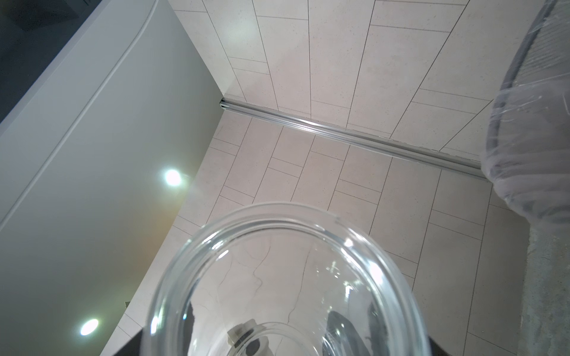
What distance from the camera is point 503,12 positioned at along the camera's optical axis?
294 mm

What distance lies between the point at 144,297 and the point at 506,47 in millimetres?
1063

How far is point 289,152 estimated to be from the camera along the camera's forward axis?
71.2cm

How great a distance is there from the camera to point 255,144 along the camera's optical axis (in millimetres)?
753

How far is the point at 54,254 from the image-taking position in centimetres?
46.0

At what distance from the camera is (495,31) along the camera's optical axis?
1.031ft

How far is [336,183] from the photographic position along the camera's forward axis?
64.5 centimetres

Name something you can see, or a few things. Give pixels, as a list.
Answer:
- empty jar [286,277]

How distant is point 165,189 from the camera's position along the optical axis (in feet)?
2.24

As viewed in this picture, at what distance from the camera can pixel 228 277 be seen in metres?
0.11

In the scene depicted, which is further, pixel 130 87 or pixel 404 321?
pixel 130 87

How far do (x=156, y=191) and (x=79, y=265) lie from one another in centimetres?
25.4

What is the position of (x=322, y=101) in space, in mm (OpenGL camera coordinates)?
(140, 244, -599)

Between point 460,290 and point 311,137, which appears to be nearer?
point 460,290

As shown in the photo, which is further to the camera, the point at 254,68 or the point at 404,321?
the point at 254,68

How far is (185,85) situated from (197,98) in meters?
0.06

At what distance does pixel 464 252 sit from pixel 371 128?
0.39m

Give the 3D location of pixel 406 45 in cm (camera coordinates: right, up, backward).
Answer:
(25.0, 25.5, -38.0)
